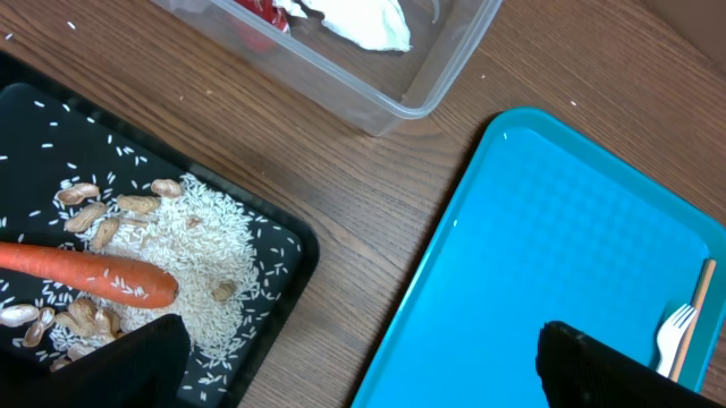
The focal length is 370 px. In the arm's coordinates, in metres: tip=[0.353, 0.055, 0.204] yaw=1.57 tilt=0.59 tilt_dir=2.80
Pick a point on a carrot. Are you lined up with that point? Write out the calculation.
Carrot: at (74, 268)
Going straight down, the gripper lands at: (308, 270)
Offset right in the picture ≈ -0.161 m
Offset up in the picture ≈ 0.004 m
Picture right, in the arm's axes = (cos(yaw), sin(yaw)) = (cos(1.57), sin(1.57)) = (0.001, 1.000)
Picture up, in the arm's axes = (-sin(yaw), cos(yaw)) = (-1.000, 0.001)
Move = offset right × picture right + offset up × picture up = -0.161 × (0.001, 1.000) + 0.004 × (-1.000, 0.001) = (-0.004, -0.161) m
Goal = tip + move = (0.353, 0.055) + (-0.004, -0.161) = (0.349, -0.106) m
Distance to move = √((-0.004)² + (-0.161)²) = 0.161 m
Lined up (within 0.02 m)? 0.161 ≥ 0.02, so no
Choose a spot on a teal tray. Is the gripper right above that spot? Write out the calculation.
Teal tray: at (571, 244)
Going straight down, the gripper lands at: (308, 270)
Offset right in the picture ≈ 0.249 m
Offset up in the picture ≈ 0.021 m
Picture right, in the arm's axes = (cos(yaw), sin(yaw)) = (cos(1.57), sin(1.57)) = (0.001, 1.000)
Picture up, in the arm's axes = (-sin(yaw), cos(yaw)) = (-1.000, 0.001)
Move = offset right × picture right + offset up × picture up = 0.249 × (0.001, 1.000) + 0.021 × (-1.000, 0.001) = (-0.021, 0.249) m
Goal = tip + move = (0.353, 0.055) + (-0.021, 0.249) = (0.332, 0.304) m
Distance to move = √((-0.021)² + 0.249²) = 0.250 m
Lined up (within 0.02 m)? 0.250 ≥ 0.02, so no
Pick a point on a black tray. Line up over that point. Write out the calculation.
Black tray: at (34, 169)
Going straight down, the gripper lands at: (308, 270)
Offset right in the picture ≈ -0.199 m
Offset up in the picture ≈ 0.074 m
Picture right, in the arm's axes = (cos(yaw), sin(yaw)) = (cos(1.57), sin(1.57)) = (0.001, 1.000)
Picture up, in the arm's axes = (-sin(yaw), cos(yaw)) = (-1.000, 0.001)
Move = offset right × picture right + offset up × picture up = -0.199 × (0.001, 1.000) + 0.074 × (-1.000, 0.001) = (-0.074, -0.199) m
Goal = tip + move = (0.353, 0.055) + (-0.074, -0.199) = (0.279, -0.144) m
Distance to move = √((-0.074)² + (-0.199)²) = 0.212 m
Lined up to begin with (within 0.02 m)? 0.212 ≥ 0.02, so no
